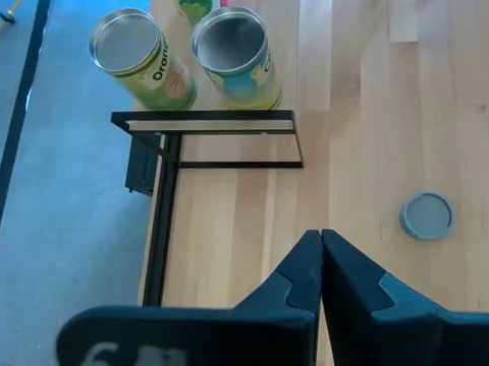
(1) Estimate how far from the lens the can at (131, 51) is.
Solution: The depth is 0.303 metres.
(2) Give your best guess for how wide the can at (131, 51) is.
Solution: About 0.057 metres across.
